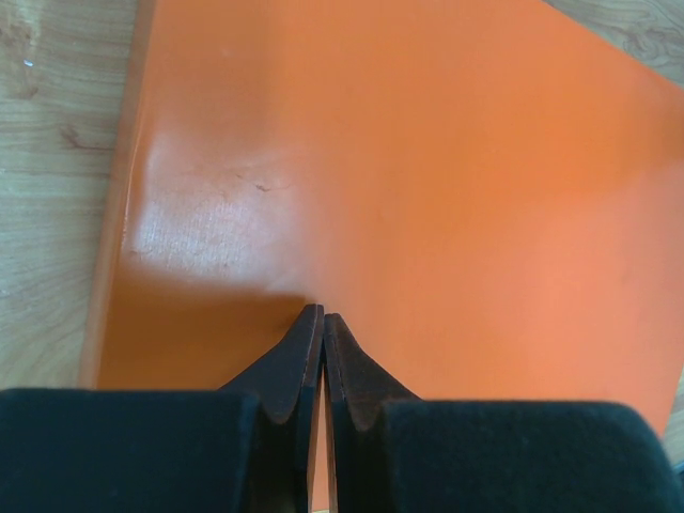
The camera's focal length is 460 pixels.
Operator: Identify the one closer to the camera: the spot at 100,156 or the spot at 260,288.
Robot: spot at 260,288
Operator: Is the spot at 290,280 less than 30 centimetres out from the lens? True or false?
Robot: true
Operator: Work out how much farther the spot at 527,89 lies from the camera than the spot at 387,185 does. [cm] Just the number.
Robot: 2.4
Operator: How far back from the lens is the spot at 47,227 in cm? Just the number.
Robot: 16.2
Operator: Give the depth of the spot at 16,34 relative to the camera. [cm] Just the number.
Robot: 15.0
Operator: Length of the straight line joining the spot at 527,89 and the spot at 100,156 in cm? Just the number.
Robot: 16.4
